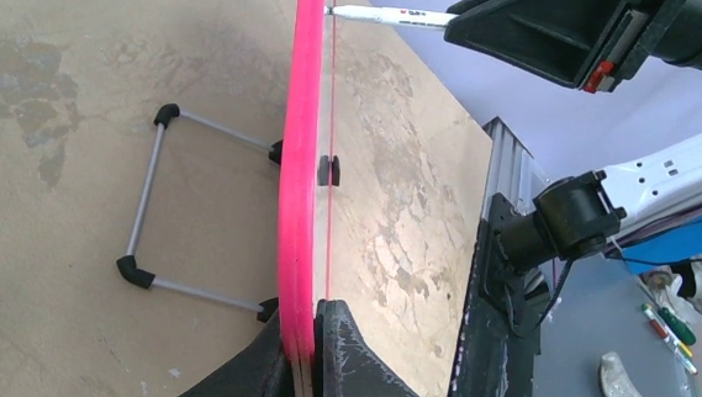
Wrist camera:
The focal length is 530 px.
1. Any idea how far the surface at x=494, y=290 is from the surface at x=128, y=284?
Approx. 421 millimeters
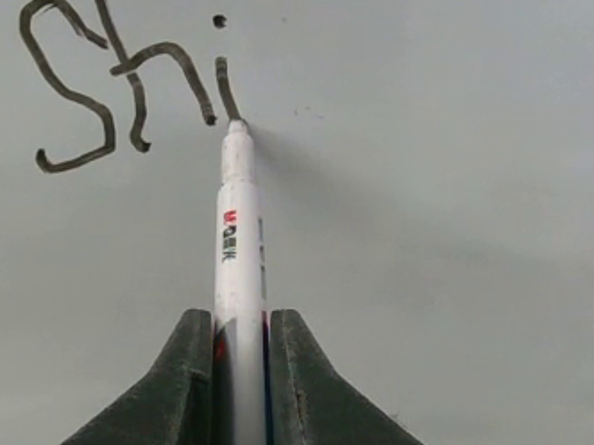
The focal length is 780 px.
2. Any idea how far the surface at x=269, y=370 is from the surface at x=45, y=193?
Approx. 116 millimeters
